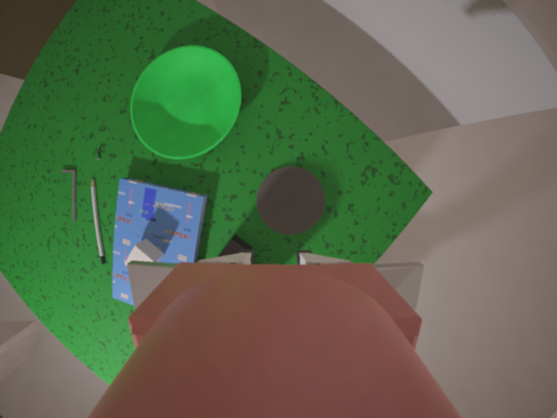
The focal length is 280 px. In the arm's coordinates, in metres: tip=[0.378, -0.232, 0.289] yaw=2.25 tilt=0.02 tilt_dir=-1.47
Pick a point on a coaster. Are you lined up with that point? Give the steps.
Coaster: at (291, 200)
Spot straight below the gripper: (278, 206)
Offset right in the image ≈ 0.018 m
Offset up in the image ≈ 0.008 m
Image right, in the arm's axes = (cos(yaw), sin(yaw)) = (cos(2.25), sin(2.25)) = (-0.628, 0.778)
Image up, in the arm's axes = (-sin(yaw), cos(yaw)) = (-0.778, -0.628)
Move = offset right × image right + offset up × image up = 0.018 × (-0.628, 0.778) + 0.008 × (-0.778, -0.628) = (-0.018, 0.009) m
Goal = tip + move = (0.378, -0.232) + (-0.018, 0.009) = (0.360, -0.223) m
Length of the move = √((-0.018)² + 0.009²) = 0.02012 m
Lined up (within 0.02 m)? 0.02012 ≥ 0.02, so no
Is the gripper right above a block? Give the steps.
Block: at (235, 246)
Spot straight below the gripper: (278, 206)
Offset right in the image ≈ -0.055 m
Offset up in the image ≈ -0.051 m
Image right, in the arm's axes = (cos(yaw), sin(yaw)) = (cos(2.25), sin(2.25)) = (-0.628, 0.778)
Image up, in the arm's axes = (-sin(yaw), cos(yaw)) = (-0.778, -0.628)
Move = offset right × image right + offset up × image up = -0.055 × (-0.628, 0.778) + (-0.051) × (-0.778, -0.628) = (0.074, -0.011) m
Goal = tip + move = (0.378, -0.232) + (0.074, -0.011) = (0.452, -0.243) m
Length of the move = √(0.074² + (-0.011)²) = 0.075 m
Lined up (within 0.02 m)? 0.075 ≥ 0.02, so no
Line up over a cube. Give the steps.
Cube: at (144, 252)
Spot straight below the gripper: (278, 206)
Offset right in the image ≈ -0.175 m
Offset up in the image ≈ -0.057 m
Image right, in the arm's axes = (cos(yaw), sin(yaw)) = (cos(2.25), sin(2.25)) = (-0.628, 0.778)
Image up, in the arm's axes = (-sin(yaw), cos(yaw)) = (-0.778, -0.628)
Move = offset right × image right + offset up × image up = -0.175 × (-0.628, 0.778) + (-0.057) × (-0.778, -0.628) = (0.154, -0.100) m
Goal = tip + move = (0.378, -0.232) + (0.154, -0.100) = (0.532, -0.332) m
Length of the move = √(0.154² + (-0.100)²) = 0.184 m
Lined up to begin with (within 0.02 m)? 0.184 ≥ 0.02, so no
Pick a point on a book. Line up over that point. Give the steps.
Book: at (155, 224)
Spot straight below the gripper: (278, 206)
Offset right in the image ≈ -0.172 m
Offset up in the image ≈ -0.025 m
Image right, in the arm's axes = (cos(yaw), sin(yaw)) = (cos(2.25), sin(2.25)) = (-0.628, 0.778)
Image up, in the arm's axes = (-sin(yaw), cos(yaw)) = (-0.778, -0.628)
Move = offset right × image right + offset up × image up = -0.172 × (-0.628, 0.778) + (-0.025) × (-0.778, -0.628) = (0.127, -0.118) m
Goal = tip + move = (0.378, -0.232) + (0.127, -0.118) = (0.505, -0.350) m
Length of the move = √(0.127² + (-0.118)²) = 0.173 m
Lined up to begin with (within 0.02 m)? 0.173 ≥ 0.02, so no
